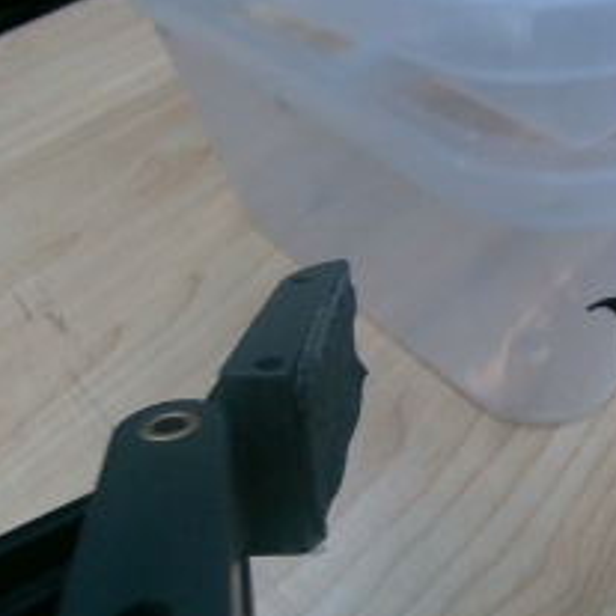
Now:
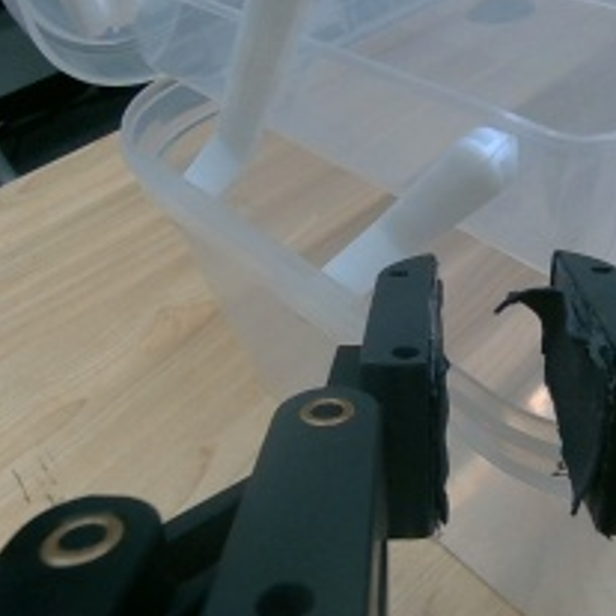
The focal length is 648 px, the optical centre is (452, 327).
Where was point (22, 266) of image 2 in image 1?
[12, 117]
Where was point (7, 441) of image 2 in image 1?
[7, 269]
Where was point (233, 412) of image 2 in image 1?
[221, 245]
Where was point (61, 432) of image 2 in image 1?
[57, 262]
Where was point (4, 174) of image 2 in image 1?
out of view
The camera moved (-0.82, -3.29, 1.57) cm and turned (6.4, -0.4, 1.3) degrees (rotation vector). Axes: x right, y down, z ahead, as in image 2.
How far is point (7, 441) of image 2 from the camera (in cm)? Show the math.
Same point in image 1: (7, 269)
Lens distortion: small
Corrected for the turn = (7, 269) rotated by (-6.4, 0.4, -1.3) degrees = (15, 352)
Parallax in y = 352 - 441 = -89 px
Pixels from centre = 352 - 327 = 25 px
Depth = (focal length * move down - pixels from centre * move ahead) / parallax = (648 * (-3.29) - 25 * 1.57) / (-89) = (-2131.92 - 39.25) / (-89) = -2171.17 / (-89) = 24.4 cm
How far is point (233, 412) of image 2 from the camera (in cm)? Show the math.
Same point in image 1: (221, 245)
Lens distortion: small
Corrected for the turn = (221, 245) rotated by (-6.4, 0.4, -1.3) degrees = (227, 323)
Parallax in y = 323 - 412 = -89 px
Pixels from centre = 323 - 327 = -4 px
Depth = (focal length * move down - pixels from centre * move ahead) / parallax = (648 * (-3.29) - (-4) * 1.57) / (-89) = (-2131.92 - (-6.28)) / (-89) = -2125.64 / (-89) = 23.9 cm
